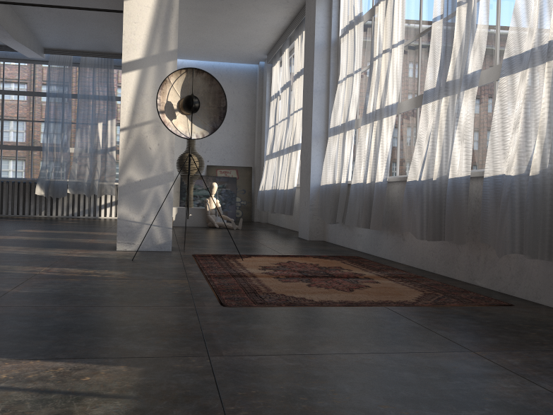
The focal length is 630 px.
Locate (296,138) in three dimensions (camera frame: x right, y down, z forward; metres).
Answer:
(0.35, -1.22, 11.15)

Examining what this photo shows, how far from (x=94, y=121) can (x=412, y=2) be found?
34.1 ft

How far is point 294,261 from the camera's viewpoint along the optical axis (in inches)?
238

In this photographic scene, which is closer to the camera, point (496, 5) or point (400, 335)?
point (400, 335)

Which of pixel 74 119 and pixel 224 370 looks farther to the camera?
pixel 74 119

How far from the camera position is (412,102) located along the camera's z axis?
6.37 metres

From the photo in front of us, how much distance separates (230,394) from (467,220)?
342 cm

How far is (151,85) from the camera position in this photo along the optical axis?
6.79 metres

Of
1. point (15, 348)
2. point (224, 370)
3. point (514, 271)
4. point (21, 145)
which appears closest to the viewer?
point (224, 370)

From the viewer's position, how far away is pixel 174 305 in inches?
138

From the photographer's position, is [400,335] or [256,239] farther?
[256,239]

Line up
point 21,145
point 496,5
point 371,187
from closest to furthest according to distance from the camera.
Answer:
point 496,5, point 371,187, point 21,145

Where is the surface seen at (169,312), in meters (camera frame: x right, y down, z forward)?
(-0.57, 0.55, 3.31)

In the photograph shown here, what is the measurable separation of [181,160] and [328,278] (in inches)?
321

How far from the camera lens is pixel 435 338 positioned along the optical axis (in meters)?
2.85

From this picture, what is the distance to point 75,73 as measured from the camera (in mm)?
15145

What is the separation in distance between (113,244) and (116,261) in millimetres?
1829

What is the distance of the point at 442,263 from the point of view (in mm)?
5345

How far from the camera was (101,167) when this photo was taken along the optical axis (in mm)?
14840

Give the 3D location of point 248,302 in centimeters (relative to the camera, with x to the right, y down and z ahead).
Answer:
(-16, 56, 365)

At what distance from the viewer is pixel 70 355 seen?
2.39 metres

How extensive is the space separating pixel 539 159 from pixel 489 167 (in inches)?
22.4

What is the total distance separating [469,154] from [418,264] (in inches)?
60.6
